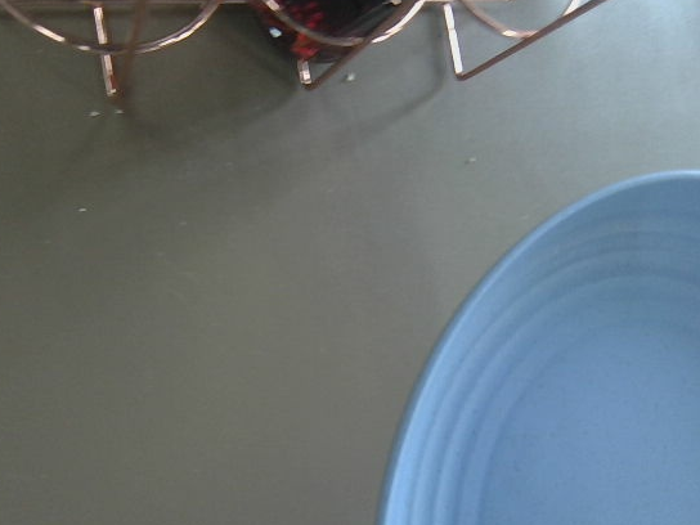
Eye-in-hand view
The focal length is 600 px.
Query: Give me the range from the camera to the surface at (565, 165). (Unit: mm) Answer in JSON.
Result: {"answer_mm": 355}
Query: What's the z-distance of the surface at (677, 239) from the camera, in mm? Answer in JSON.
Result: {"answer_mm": 211}
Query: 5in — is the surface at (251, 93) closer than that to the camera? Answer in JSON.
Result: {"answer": false}
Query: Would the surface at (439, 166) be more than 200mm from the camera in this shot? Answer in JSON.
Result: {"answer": true}
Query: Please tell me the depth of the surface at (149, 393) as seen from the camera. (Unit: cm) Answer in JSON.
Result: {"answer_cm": 25.1}
